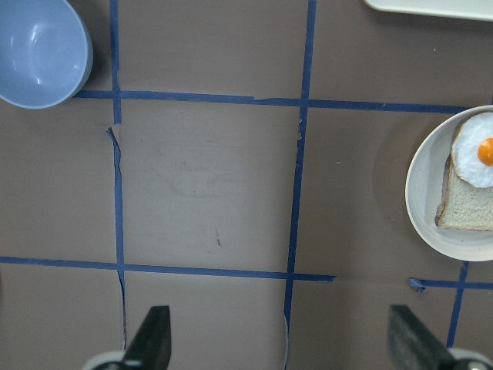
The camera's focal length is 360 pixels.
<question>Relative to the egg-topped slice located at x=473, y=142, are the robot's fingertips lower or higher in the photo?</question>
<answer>In the photo, the robot's fingertips appear lower than the egg-topped slice located at x=473, y=142.</answer>
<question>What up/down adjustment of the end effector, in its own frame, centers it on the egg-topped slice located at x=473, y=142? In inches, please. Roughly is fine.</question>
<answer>You'd move 3 in up.</answer>
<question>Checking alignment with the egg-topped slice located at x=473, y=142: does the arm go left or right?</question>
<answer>Easy: right.</answer>
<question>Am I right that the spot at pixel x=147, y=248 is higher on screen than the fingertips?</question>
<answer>Yes.</answer>
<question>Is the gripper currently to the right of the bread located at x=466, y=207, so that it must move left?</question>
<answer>no</answer>
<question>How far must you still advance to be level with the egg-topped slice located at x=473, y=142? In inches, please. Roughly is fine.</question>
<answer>Close to 11 in.</answer>
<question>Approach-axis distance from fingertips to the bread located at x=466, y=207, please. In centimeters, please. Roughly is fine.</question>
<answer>About 30 cm.</answer>
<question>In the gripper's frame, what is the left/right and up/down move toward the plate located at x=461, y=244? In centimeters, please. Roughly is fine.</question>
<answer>Go 28 cm to the right and 6 cm down.</answer>
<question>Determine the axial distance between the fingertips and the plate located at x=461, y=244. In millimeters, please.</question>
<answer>317 mm in the pointing direction.</answer>
